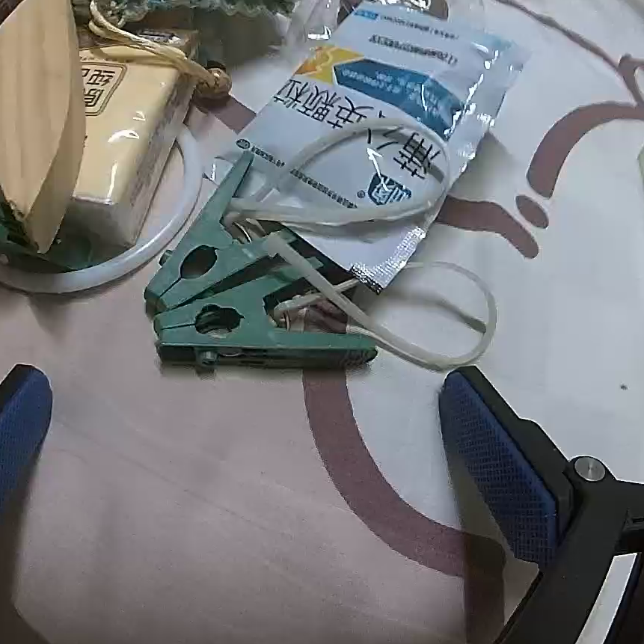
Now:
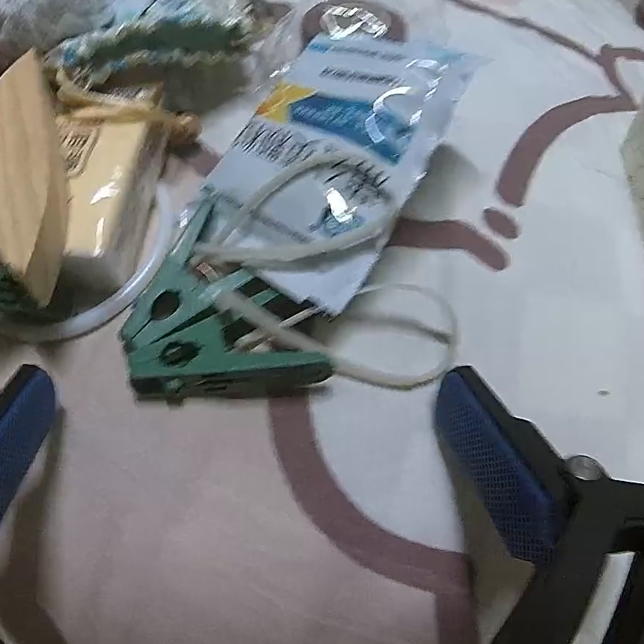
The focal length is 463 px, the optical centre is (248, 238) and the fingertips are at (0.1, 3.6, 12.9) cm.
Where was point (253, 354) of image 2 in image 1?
[296, 323]
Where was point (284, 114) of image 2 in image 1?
[330, 76]
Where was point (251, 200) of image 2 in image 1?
[295, 159]
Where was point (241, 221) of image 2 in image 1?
[282, 180]
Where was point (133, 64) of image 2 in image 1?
[172, 5]
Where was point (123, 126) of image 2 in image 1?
[151, 69]
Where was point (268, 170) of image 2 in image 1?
[314, 129]
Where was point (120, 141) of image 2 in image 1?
[146, 84]
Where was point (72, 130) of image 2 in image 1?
[96, 66]
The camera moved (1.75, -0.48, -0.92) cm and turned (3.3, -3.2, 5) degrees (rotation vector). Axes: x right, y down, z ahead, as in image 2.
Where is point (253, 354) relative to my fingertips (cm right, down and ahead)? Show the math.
In image 1: (296, 323)
Lens distortion: small
With the camera's turn undone = (296, 323) rotated by (-3.3, 3.2, -5) degrees = (332, 346)
Shift in x = 332 - 253 = 79 px
Pixels from centre = 332 - 248 = 84 px
Depth = (focal length · move right - pixels from centre · move ahead) / shift = (463 · 1.75 - 84 · (-0.92)) / 79 = (810.25 - (-77.28)) / 79 = 887.53 / 79 = 11.2 cm
Right of the camera = (x - centre x) · depth / focal length = (253 - 248) · 11.2 / 463 = 0.1 cm
Down from the camera = (y - centre y) · depth / focal length = (354 - 238) · 11.2 / 463 = 2.8 cm
From the fingertips = (right, down, depth) - fingertips = (0.1, 2.8, 11.2) - (0.1, 3.6, 12.9) = (0.0, -0.8, -1.7) cm
Between the fingers? maybe
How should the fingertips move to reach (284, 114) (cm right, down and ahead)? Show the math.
In image 1: (330, 76)
Lens distortion: small
With the camera's turn undone = (330, 76) rotated by (-3.3, 3.2, -5) degrees = (342, 96)
Shift in x = 342 - 284 = 58 px
Pixels from centre = 342 - 248 = 94 px
Depth = (focal length · move right - pixels from centre · move ahead) / shift = (463 · 1.75 - 94 · (-0.92)) / 58 = (810.25 - (-86.48)) / 58 = 896.73 / 58 = 15.5 cm
Right of the camera = (x - centre x) · depth / focal length = (284 - 248) · 15.5 / 463 = 1.2 cm
Down from the camera = (y - centre y) · depth / focal length = (114 - 238) · 15.5 / 463 = -4.2 cm
From the fingertips = (right, down, depth) - fingertips = (1.2, -4.2, 15.5) - (0.1, 3.6, 12.9) = (1.1, -7.8, 2.6) cm
Between the fingers? no
